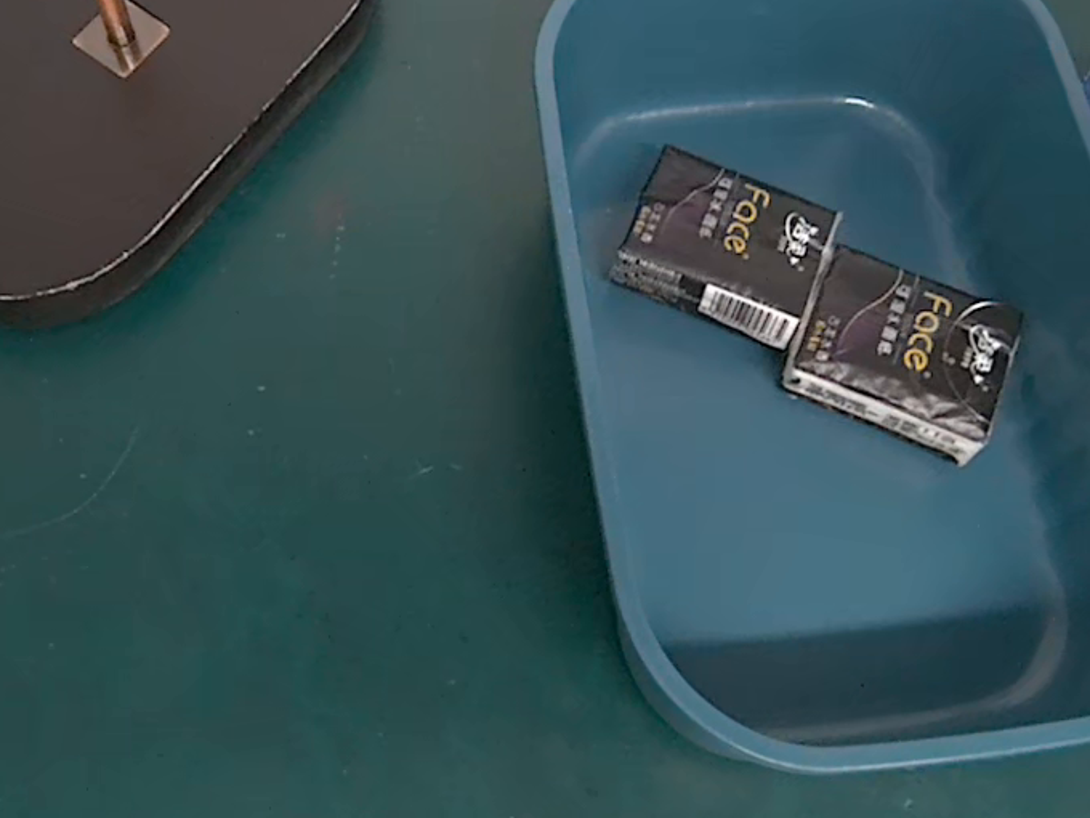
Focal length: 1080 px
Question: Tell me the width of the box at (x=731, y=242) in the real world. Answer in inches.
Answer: The box at (x=731, y=242): about 2.4 in.

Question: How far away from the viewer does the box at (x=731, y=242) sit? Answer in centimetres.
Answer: The depth is 34.7 cm.

